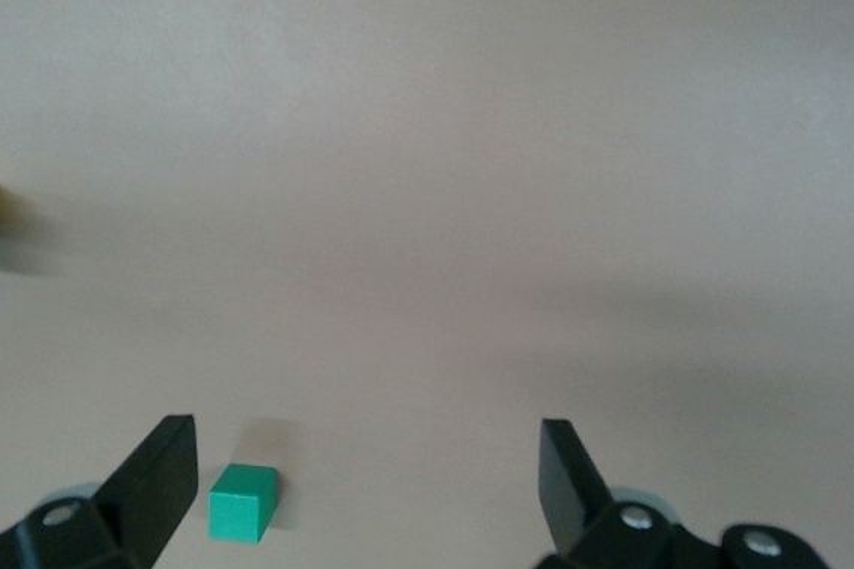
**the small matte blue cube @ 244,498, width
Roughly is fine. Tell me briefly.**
About 0.06 m across.

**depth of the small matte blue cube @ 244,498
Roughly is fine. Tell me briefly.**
Its depth is about 0.54 m.

